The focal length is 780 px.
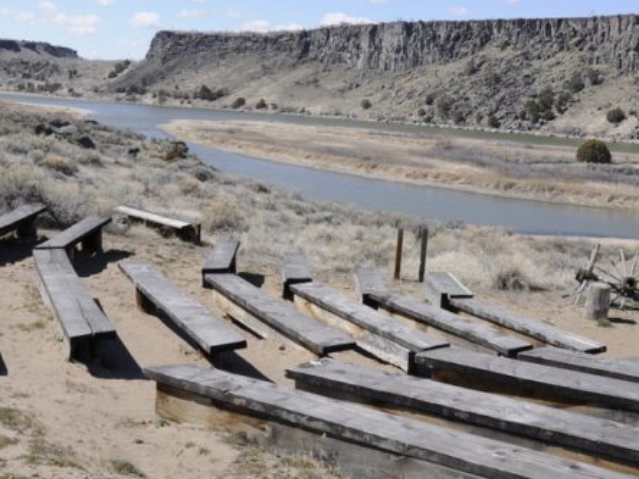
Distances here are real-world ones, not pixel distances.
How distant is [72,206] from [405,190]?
93.7ft

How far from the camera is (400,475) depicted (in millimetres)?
4129

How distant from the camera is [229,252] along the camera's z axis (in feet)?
32.8

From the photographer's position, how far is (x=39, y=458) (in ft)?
13.5

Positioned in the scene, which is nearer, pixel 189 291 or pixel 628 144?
pixel 189 291

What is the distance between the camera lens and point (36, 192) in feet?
43.9

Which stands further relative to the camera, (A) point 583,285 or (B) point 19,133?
(B) point 19,133

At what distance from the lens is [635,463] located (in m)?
4.28

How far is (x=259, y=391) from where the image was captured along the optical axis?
16.2ft

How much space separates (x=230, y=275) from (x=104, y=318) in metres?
2.34

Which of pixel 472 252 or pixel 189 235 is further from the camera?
pixel 472 252

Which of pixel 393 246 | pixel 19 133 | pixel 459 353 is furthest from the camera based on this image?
pixel 19 133

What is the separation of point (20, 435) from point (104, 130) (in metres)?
41.5

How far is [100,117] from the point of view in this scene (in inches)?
3053

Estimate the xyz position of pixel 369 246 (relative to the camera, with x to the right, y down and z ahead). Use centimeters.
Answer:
(94, 13, 1484)

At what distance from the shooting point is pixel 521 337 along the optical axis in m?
8.04

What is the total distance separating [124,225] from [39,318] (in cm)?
532

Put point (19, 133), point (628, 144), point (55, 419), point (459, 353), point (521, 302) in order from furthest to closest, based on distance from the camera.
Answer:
point (628, 144) → point (19, 133) → point (521, 302) → point (459, 353) → point (55, 419)

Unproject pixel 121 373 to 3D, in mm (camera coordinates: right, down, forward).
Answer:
(-1654, 1117, 6518)

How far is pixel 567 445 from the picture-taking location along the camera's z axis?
447 centimetres

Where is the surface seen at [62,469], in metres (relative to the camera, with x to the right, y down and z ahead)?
(-1.31, 1.17, 3.99)

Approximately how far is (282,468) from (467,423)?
3.80 ft

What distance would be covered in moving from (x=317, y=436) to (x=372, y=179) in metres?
40.1
